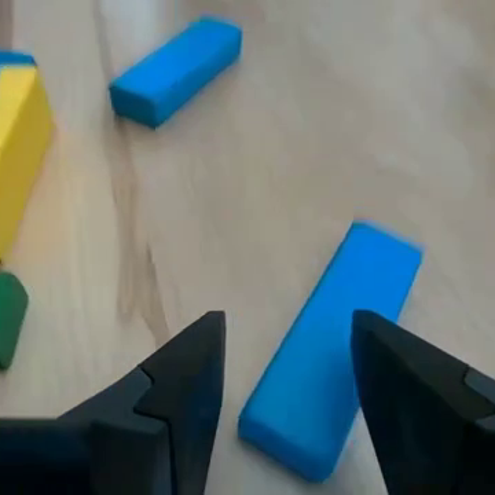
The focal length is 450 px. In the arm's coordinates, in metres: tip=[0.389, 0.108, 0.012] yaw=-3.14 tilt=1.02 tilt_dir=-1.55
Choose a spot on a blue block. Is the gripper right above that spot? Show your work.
Blue block: pixel (333, 349)
Going straight down, the gripper lands at: (289, 351)
Gap right in the picture ≈ 0.012 m
Gap up in the picture ≈ 0.001 m
Picture right, in the arm's axes = (cos(yaw), sin(yaw)) = (cos(-3.14), sin(-3.14)) = (-1.000, -0.002)
Picture up, in the arm's axes = (-sin(yaw), cos(yaw)) = (0.002, -1.000)
Move = gap right × picture right + gap up × picture up = 0.012 × (-1.000, -0.002) + 0.001 × (0.002, -1.000) = (-0.012, -0.001) m
Goal = tip + move = (0.389, 0.108) + (-0.012, -0.001) = (0.377, 0.107) m
Distance to move = √((-0.012)² + (-0.001)²) = 0.012 m
Lined up (within 0.02 m)? 0.012 < 0.02, so yes
